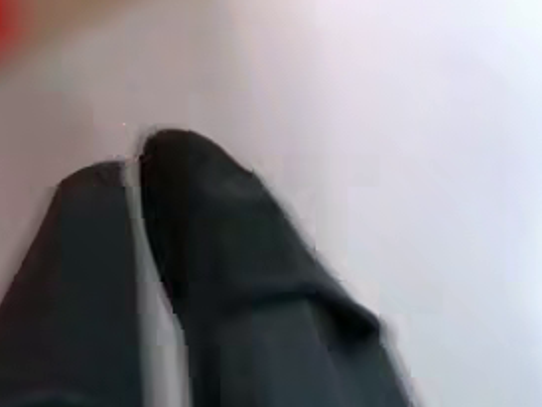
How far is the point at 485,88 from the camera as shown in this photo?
0.127 meters

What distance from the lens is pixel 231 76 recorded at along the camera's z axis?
117 millimetres

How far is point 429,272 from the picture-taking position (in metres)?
0.118

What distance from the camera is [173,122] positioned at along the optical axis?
0.112 m

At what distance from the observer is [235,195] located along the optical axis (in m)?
0.078

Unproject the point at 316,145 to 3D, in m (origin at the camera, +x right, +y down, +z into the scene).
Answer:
(0.006, -0.009, 0.119)

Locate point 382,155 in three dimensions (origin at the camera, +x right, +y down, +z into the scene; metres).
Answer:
(0.016, -0.007, 0.121)

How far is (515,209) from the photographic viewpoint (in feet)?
0.402

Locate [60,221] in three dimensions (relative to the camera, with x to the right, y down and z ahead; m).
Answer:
(-0.021, 0.002, 0.076)

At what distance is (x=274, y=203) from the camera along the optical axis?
79mm

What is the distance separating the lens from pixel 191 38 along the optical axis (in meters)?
0.116

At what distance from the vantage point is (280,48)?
120mm
